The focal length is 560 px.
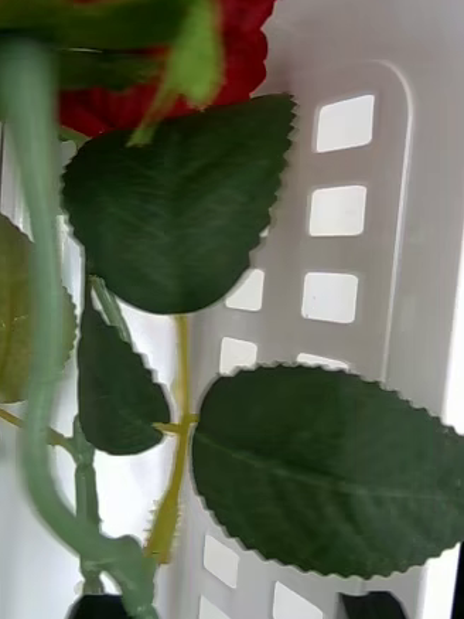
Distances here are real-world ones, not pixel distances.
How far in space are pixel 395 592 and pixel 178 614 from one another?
0.10 m

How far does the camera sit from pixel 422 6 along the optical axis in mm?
143

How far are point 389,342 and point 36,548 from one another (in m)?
0.14

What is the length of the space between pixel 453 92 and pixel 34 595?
8.00 inches

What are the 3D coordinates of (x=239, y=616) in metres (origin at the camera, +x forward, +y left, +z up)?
(0.196, -0.003, -0.111)

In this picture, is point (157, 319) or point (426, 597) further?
point (157, 319)

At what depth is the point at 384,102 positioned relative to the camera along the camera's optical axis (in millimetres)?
158

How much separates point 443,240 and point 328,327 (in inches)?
1.74

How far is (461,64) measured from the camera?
0.14m

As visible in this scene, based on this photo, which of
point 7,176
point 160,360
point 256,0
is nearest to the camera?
point 256,0

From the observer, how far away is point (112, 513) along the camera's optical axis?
200 mm

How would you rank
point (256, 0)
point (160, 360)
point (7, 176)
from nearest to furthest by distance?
point (256, 0) → point (7, 176) → point (160, 360)

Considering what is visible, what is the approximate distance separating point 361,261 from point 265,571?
10.9cm

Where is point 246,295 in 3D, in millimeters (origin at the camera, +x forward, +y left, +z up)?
(201, -5, 5)

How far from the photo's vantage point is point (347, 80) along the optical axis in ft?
0.54

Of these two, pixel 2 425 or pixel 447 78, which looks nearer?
pixel 447 78

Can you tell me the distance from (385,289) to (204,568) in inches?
5.05

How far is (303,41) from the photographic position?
178 millimetres

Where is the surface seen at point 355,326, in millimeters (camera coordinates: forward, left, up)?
(166, -37, -5)

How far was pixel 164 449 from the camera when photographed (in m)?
0.21

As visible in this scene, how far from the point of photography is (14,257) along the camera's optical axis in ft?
0.53

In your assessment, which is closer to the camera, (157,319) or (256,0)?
(256,0)

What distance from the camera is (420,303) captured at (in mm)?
150
